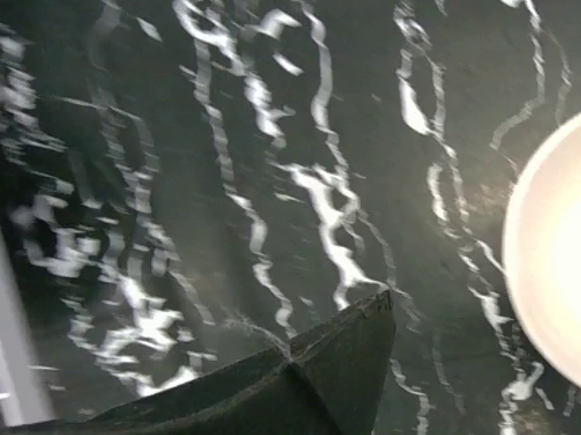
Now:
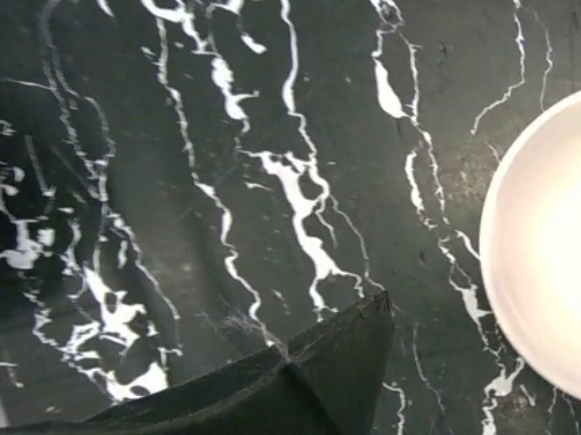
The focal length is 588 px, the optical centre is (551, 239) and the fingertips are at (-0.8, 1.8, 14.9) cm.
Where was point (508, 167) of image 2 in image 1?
[527, 179]
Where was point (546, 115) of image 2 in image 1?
[563, 130]
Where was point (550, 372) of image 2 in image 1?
[574, 374]
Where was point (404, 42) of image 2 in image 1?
[430, 63]
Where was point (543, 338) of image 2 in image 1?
[564, 342]
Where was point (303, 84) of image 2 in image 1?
[335, 103]
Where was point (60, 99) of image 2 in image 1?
[104, 116]
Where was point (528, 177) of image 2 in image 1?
[547, 188]
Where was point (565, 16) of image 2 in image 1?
[580, 39]
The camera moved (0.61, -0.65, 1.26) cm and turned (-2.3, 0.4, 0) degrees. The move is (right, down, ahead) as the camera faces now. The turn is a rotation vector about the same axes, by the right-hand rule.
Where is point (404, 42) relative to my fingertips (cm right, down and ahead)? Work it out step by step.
Match in image 1: (430, 63)
Lens distortion: small
Corrected for the turn = (430, 63) rotated by (2.3, -0.4, 0) degrees = (424, 37)
Disparity in x = 424 − 404 = 20 px
Pixels from centre = 424 − 551 = -127 px
Depth = (focal length × move right − pixels from centre × move ahead) ÷ disparity = (588 × 0.61 − (-127) × 1.26) ÷ 20 = (358.68 − (-160.02)) ÷ 20 = 518.7 ÷ 20 = 25.9 cm
Right of the camera = (x − centre x) × depth ÷ focal length = (404 − 551) × 25.9 ÷ 588 = -6.5 cm
Down from the camera = (y − centre y) × depth ÷ focal length = (42 − 239) × 25.9 ÷ 588 = -8.7 cm
Offset = (right, down, depth) − fingertips = (-6.5, -8.7, 25.9) − (-0.8, 1.8, 14.9) = (-5.7, -10.5, 11.0) cm
Would the fingertips close on that exact spot? no
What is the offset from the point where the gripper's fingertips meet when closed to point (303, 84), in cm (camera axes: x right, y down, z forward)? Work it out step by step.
Match in image 1: (335, 103)
Lens distortion: small
Corrected for the turn = (335, 103) rotated by (2.3, -0.4, 0) degrees = (328, 77)
Disparity in x = 328 − 303 = 25 px
Pixels from centre = 328 − 551 = -223 px
Depth = (focal length × move right − pixels from centre × move ahead) ÷ disparity = (588 × 0.61 − (-223) × 1.26) ÷ 25 = (358.68 − (-280.98)) ÷ 25 = 639.66 ÷ 25 = 25.6 cm
Right of the camera = (x − centre x) × depth ÷ focal length = (303 − 551) × 25.6 ÷ 588 = -10.8 cm
Down from the camera = (y − centre y) × depth ÷ focal length = (84 − 239) × 25.6 ÷ 588 = -6.7 cm
Offset = (right, down, depth) − fingertips = (-10.8, -6.7, 25.6) − (-0.8, 1.8, 14.9) = (-10.0, -8.5, 10.7) cm
Would the fingertips close on that exact spot? no
